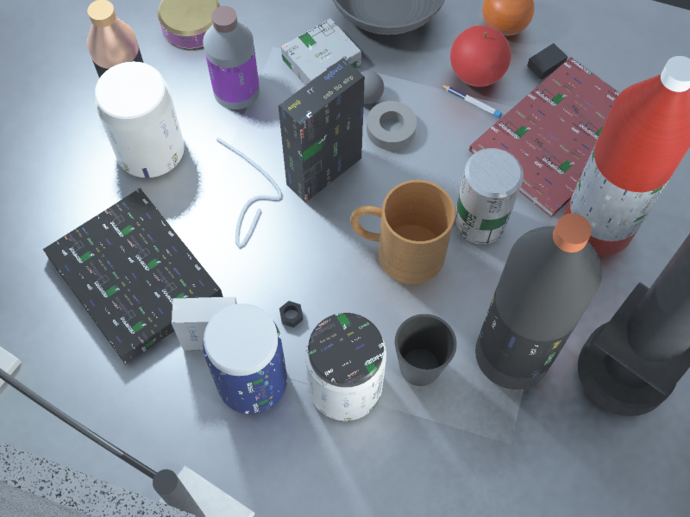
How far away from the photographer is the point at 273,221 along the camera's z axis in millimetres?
1147

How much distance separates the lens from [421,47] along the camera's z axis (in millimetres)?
1266

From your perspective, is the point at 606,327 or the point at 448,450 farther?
the point at 448,450

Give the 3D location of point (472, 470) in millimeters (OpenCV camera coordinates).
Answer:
(140, 233, 1013)

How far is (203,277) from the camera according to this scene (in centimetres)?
108.6

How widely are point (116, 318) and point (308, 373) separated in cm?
24.9

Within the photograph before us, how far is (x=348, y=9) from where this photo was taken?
4.195ft

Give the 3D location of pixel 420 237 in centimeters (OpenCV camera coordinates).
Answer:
(9.3, -2.6, 113.3)

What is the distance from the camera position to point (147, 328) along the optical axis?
1057 millimetres

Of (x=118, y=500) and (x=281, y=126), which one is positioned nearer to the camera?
(x=118, y=500)

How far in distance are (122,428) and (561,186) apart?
0.605 metres

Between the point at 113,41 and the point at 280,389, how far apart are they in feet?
1.492

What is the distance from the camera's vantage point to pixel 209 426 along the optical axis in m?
1.034

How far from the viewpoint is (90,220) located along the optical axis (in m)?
1.118

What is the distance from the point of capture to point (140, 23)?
128.3 centimetres

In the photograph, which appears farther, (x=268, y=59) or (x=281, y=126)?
(x=268, y=59)

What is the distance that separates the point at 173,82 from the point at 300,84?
0.559 ft
